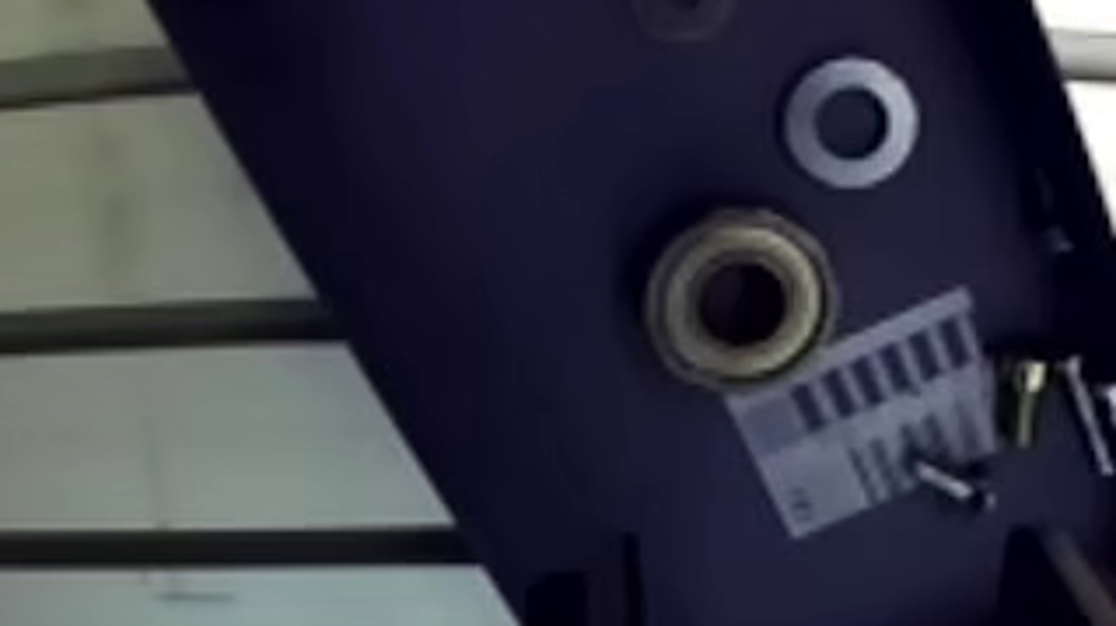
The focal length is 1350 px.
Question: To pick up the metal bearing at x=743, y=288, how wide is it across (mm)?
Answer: Looks like 33 millimeters.

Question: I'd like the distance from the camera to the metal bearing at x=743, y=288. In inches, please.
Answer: Close to 9.4 inches.

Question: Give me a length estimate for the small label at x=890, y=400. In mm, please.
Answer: It measures roughly 49 millimeters.

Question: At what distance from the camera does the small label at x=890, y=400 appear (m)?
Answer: 0.252 meters.

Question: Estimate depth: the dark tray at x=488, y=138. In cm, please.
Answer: 23.0 centimeters.

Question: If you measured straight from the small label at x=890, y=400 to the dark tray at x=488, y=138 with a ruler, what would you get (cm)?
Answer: That's roughly 9.0 centimeters.

